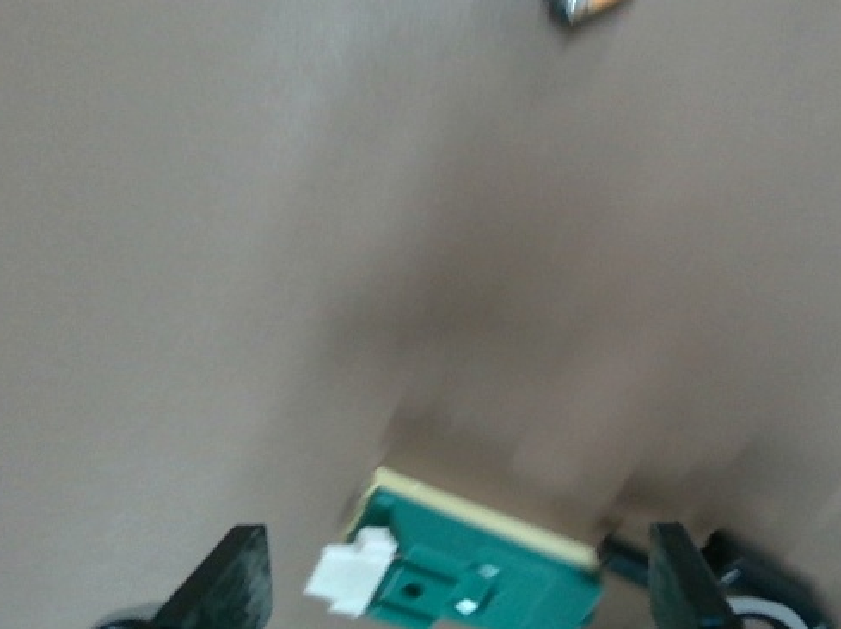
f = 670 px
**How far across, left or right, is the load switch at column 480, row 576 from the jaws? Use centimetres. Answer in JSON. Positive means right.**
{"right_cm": 0.2}

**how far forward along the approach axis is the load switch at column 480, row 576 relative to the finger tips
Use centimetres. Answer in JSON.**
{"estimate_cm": 12.2}

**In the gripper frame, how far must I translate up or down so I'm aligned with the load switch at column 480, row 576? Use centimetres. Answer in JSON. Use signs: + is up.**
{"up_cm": -7.5}

